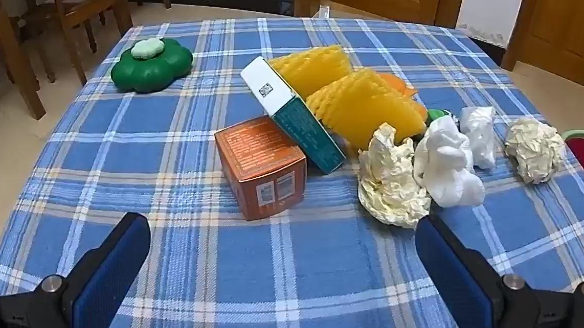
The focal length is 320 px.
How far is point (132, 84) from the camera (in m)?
0.303
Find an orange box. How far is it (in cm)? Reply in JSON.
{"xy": [264, 166], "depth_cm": 18.2}
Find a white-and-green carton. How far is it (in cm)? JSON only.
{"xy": [278, 99], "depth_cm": 17.2}
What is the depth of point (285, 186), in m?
0.193
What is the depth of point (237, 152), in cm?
19.0
